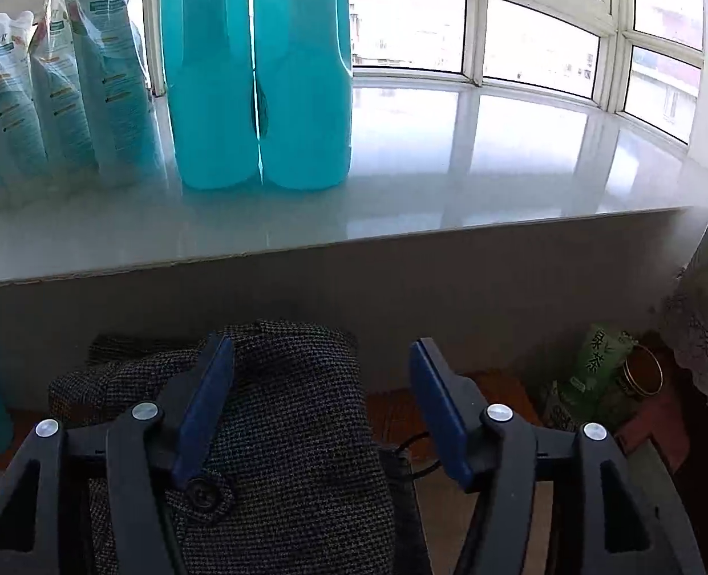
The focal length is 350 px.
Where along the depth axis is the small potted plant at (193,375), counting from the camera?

not in this picture

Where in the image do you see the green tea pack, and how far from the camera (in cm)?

(597,361), 33.0 cm

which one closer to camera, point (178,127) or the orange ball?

orange ball not visible

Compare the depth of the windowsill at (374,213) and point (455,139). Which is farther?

point (455,139)

